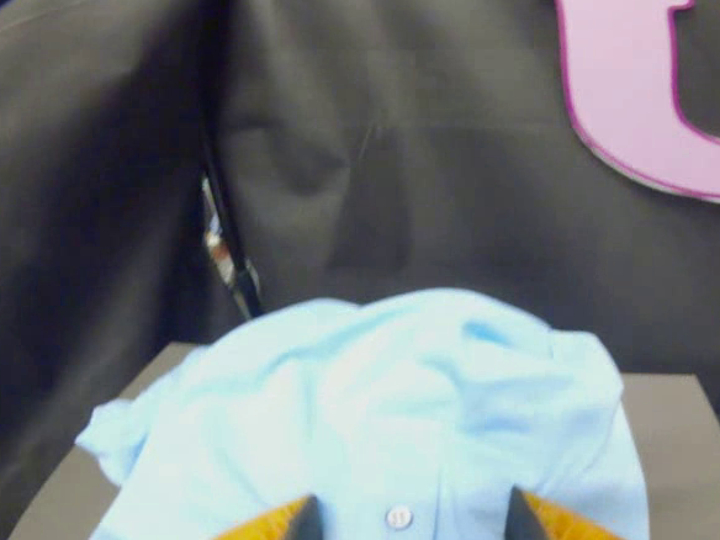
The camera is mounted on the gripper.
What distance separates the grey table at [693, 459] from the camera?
12.0 centimeters
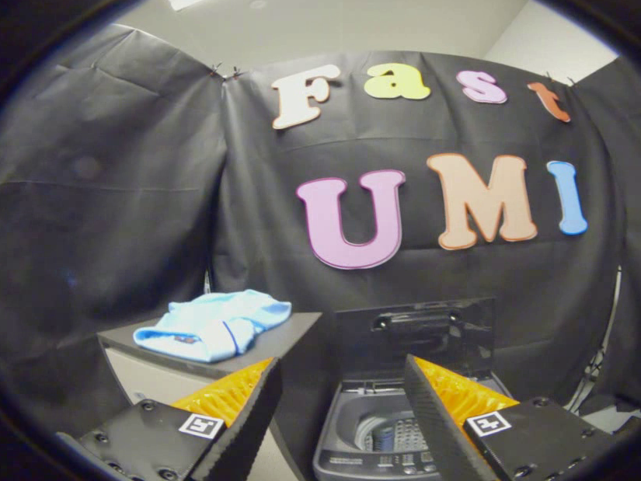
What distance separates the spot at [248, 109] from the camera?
79.7 centimeters
